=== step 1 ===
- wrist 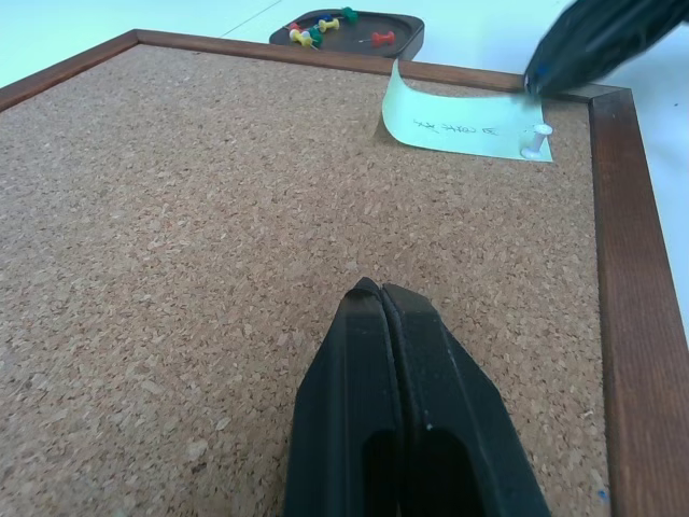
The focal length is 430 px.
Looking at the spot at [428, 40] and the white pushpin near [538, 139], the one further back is the spot at [428, 40].
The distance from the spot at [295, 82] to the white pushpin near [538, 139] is 12.2 cm.
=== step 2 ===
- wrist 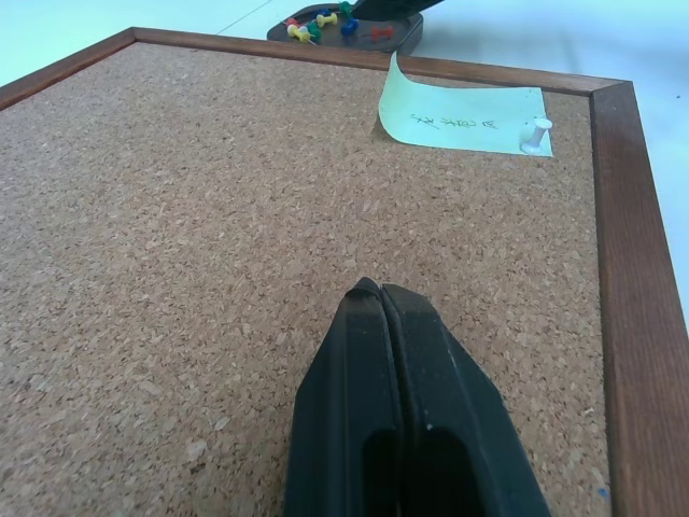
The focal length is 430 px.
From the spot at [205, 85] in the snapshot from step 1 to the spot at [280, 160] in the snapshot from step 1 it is 8.6 cm.
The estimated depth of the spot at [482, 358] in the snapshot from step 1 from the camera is 10.0 cm.
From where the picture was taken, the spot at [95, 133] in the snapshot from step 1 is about 18.0 cm away.
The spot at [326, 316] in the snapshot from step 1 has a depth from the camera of 10.9 cm.
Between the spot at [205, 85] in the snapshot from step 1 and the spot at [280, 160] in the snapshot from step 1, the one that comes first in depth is the spot at [280, 160] in the snapshot from step 1.
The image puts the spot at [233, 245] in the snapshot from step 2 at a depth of 12.8 cm.
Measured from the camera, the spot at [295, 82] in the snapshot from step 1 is 21.4 cm away.
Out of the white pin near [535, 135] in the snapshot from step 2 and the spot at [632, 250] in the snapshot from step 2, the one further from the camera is the white pin near [535, 135] in the snapshot from step 2.
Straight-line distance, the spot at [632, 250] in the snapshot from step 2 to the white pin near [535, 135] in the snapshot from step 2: 6.2 cm.
